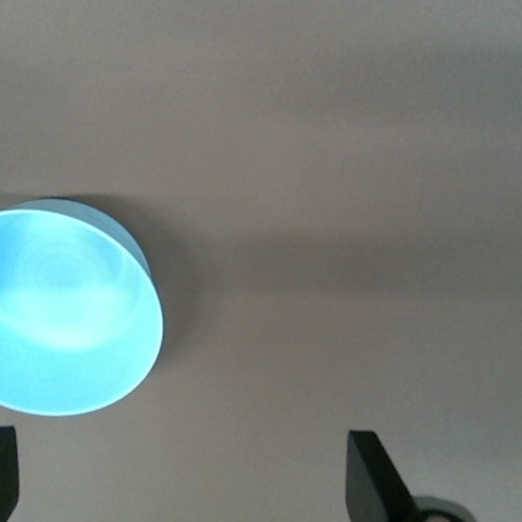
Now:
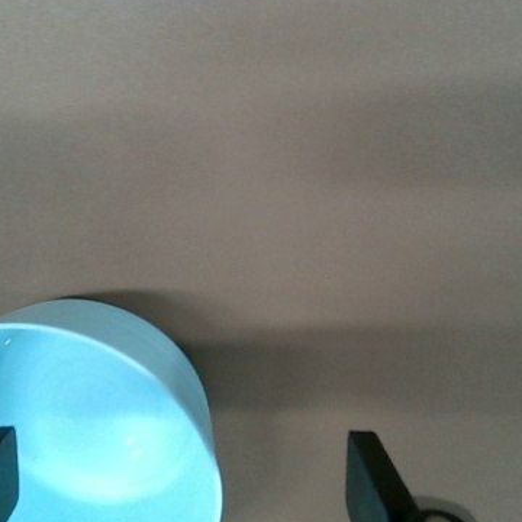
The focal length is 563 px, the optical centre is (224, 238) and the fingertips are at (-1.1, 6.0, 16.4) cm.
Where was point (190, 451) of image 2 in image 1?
[136, 311]
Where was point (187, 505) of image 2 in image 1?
[132, 348]
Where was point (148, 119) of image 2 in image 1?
[126, 69]
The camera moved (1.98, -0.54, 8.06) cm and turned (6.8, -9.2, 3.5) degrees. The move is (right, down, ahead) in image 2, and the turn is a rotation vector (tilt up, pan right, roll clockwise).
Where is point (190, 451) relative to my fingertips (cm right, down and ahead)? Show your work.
Same point in image 1: (136, 311)
Lens distortion: small
With the camera's turn undone = (136, 311) rotated by (-6.8, 9.2, -3.5) degrees = (233, 382)
Shift in y = 382 - 451 = -69 px
Pixels from centre = 382 - 238 = 144 px
Depth = (focal length · move down - pixels from centre · move ahead) / shift = (563 · (-0.54) - 144 · 8.06) / (-69) = (-304.02 - 1160.64) / (-69) = -1464.66 / (-69) = 21.2 cm
Right of the camera = (x - centre x) · depth / focal length = (190 - 224) · 21.2 / 563 = -1.3 cm
Down from the camera = (y - centre y) · depth / focal length = (451 - 238) · 21.2 / 563 = 8.0 cm
From the fingertips = (right, down, depth) - fingertips = (-1.3, 8.0, 21.2) - (-1.1, 6.0, 16.4) = (-0.2, 2.0, 4.8) cm
Between the fingers? no
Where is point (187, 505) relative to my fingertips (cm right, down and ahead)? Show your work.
Same point in image 1: (132, 348)
Lens distortion: small
With the camera's turn undone = (132, 348) rotated by (-6.8, 9.2, -3.5) degrees = (231, 420)
Shift in y = 420 - 505 = -85 px
Pixels from centre = 420 - 238 = 182 px
Depth = (focal length · move down - pixels from centre · move ahead) / shift = (563 · (-0.54) - 182 · 8.06) / (-85) = (-304.02 - 1466.92) / (-85) = -1770.94 / (-85) = 20.8 cm
Right of the camera = (x - centre x) · depth / focal length = (187 - 224) · 20.8 / 563 = -1.4 cm
Down from the camera = (y - centre y) · depth / focal length = (505 - 238) · 20.8 / 563 = 9.9 cm
From the fingertips = (right, down, depth) - fingertips = (-1.4, 9.9, 20.8) - (-1.1, 6.0, 16.4) = (-0.3, 3.9, 4.4) cm
Between the fingers? no
